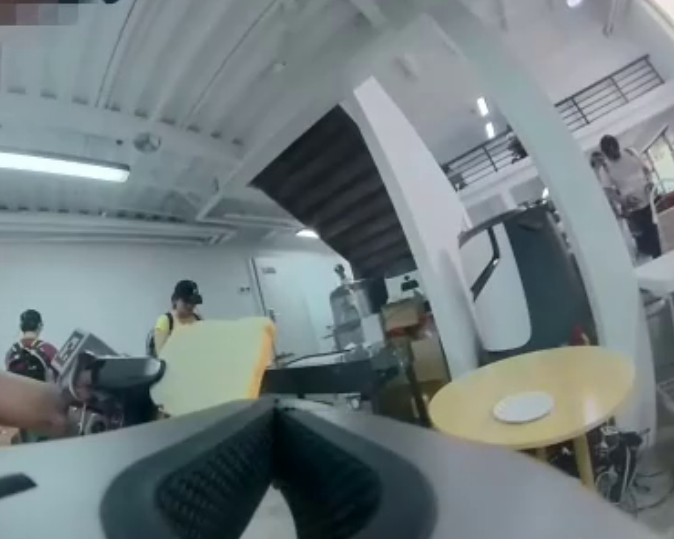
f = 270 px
Q: does the camera sit more than 1 metre from point (59, 206)
(A) No
(B) Yes
A: B
Q: does the camera sit more than 0.6 metres from point (122, 170)
(A) No
(B) Yes
A: B
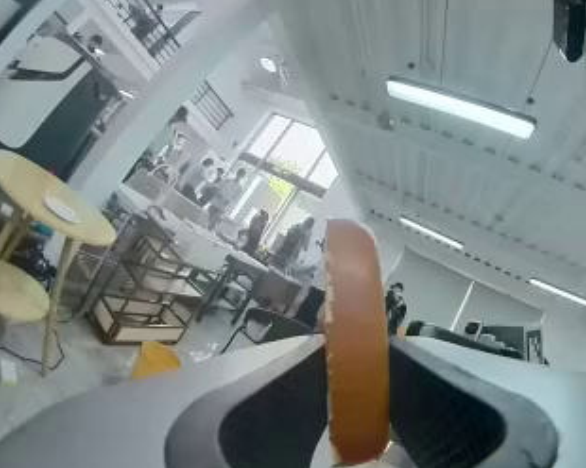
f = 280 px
Q: does the camera sit more than 6 metres from point (352, 99)
(A) Yes
(B) No
A: B
Q: does the camera sit more than 3 metres from point (535, 76)
(A) Yes
(B) No
A: B
